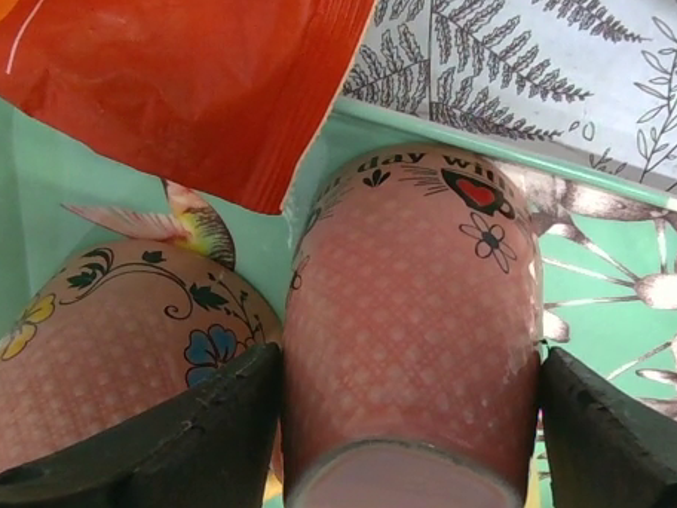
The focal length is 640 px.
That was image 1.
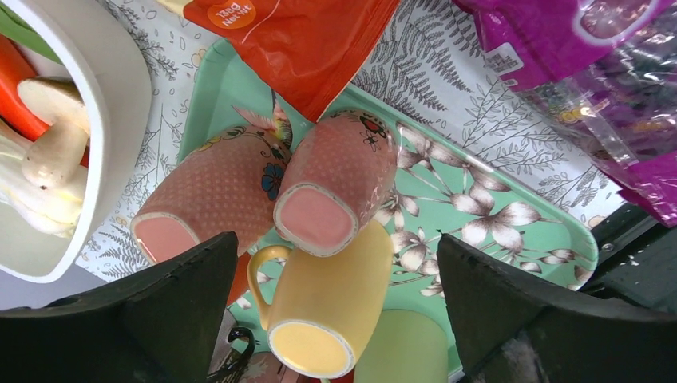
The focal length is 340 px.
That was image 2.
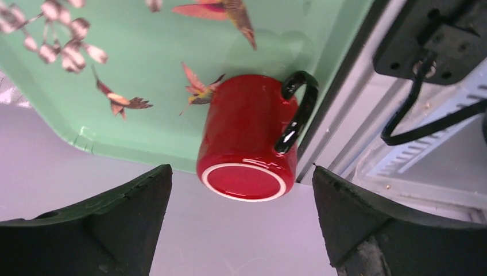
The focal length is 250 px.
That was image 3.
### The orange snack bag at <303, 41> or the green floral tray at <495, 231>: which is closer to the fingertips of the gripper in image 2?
orange snack bag

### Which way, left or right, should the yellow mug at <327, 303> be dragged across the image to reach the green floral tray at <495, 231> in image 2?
right

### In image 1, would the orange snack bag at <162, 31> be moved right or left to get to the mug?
right

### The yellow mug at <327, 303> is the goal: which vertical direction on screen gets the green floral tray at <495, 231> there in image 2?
down

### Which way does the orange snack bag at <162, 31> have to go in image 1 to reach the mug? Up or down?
down

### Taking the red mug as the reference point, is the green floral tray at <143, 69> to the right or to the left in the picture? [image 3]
left

